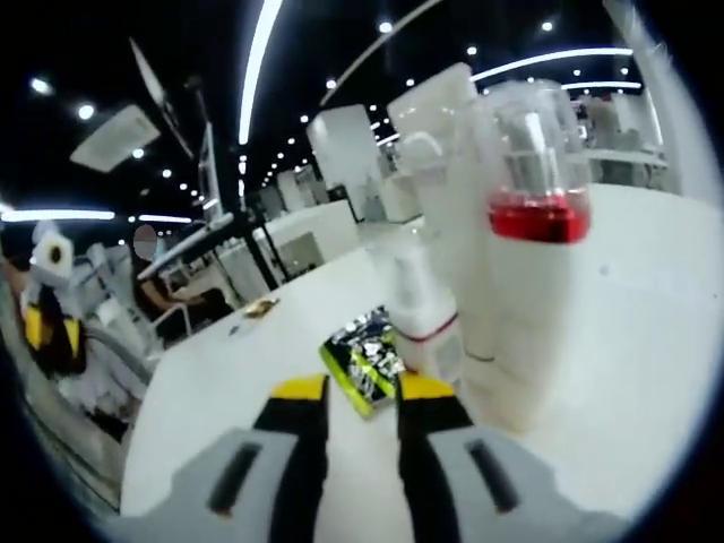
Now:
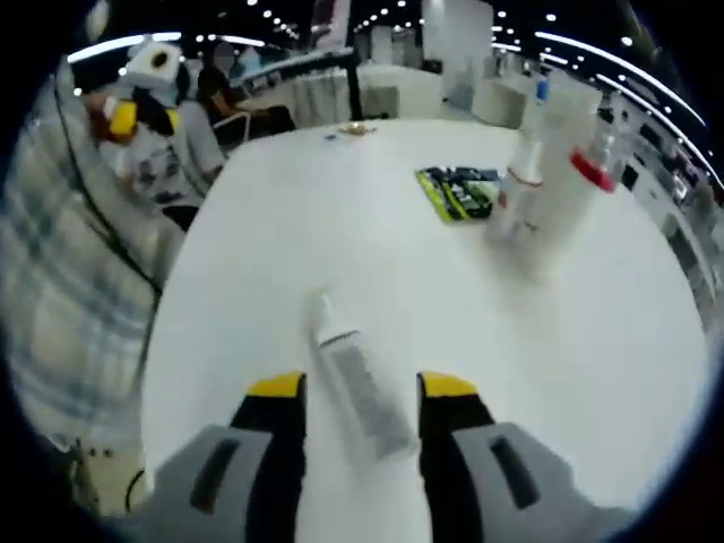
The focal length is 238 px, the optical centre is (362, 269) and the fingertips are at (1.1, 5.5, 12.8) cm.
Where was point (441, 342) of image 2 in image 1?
out of view
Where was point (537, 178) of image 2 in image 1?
[440, 312]
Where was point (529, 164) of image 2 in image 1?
[419, 299]
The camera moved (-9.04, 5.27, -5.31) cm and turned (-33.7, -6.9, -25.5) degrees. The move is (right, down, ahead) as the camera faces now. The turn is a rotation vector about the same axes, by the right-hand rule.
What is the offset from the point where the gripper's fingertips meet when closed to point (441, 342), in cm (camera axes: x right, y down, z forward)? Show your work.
Match in image 1: out of view, so can't triangulate
Depth by eye ≈ 16.0 cm
Right of the camera ≈ 5.7 cm
Down from the camera ≈ 5.2 cm
Offset = (right, down, depth) - fingertips = (5.7, 5.2, 16.0) - (1.1, 5.5, 12.8) = (4.6, -0.3, 3.2) cm
Is that point where the fingertips would close? no
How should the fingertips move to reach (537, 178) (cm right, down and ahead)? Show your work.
Match in image 1: (440, 312)
Lens distortion: too large to triangulate
Depth by eye ≈ 15.0 cm
Right of the camera ≈ 14.9 cm
Down from the camera ≈ -7.8 cm
Offset = (right, down, depth) - fingertips = (14.9, -7.8, 15.0) - (1.1, 5.5, 12.8) = (13.8, -13.3, 2.2) cm
Is that point where the fingertips would close? no
